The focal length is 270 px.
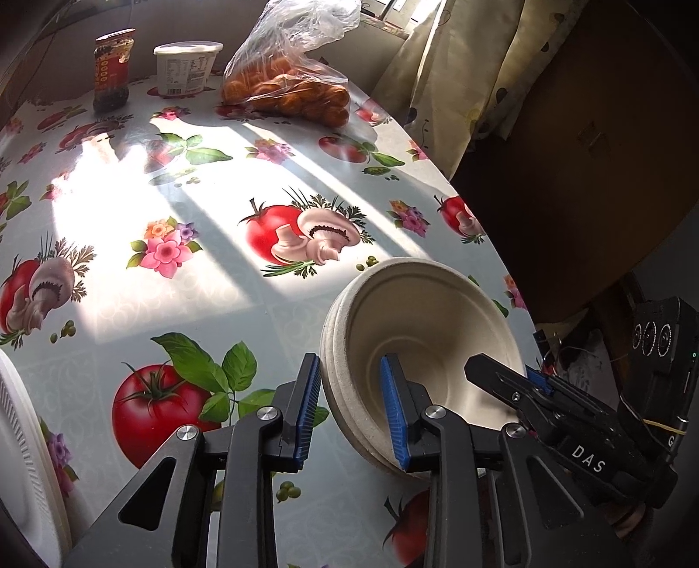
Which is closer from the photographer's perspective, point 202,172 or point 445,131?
point 202,172

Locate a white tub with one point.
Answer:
[186,65]

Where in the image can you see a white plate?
(26,463)

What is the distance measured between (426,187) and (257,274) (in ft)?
0.925

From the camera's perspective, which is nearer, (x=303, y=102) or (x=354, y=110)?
(x=303, y=102)

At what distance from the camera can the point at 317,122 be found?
1.149ft

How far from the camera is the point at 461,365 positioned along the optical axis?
17.3 centimetres

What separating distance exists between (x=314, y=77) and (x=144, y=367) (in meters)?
0.409

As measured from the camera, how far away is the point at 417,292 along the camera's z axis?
172 millimetres

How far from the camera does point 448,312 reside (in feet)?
0.584

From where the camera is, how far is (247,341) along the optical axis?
0.157 metres

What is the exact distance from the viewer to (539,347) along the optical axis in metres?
0.278

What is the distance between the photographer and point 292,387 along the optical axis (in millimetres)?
96

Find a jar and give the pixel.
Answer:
[111,70]

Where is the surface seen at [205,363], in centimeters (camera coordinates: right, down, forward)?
(-8.4, 4.2, 13.9)

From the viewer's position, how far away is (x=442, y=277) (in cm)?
17.0

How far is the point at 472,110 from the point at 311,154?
40.7 cm

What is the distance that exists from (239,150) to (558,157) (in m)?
0.958

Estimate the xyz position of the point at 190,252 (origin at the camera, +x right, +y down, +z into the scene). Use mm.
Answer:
(-114, -29, 170)

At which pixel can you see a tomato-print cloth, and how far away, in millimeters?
(218, 279), 169 millimeters

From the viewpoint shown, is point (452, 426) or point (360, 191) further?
point (360, 191)
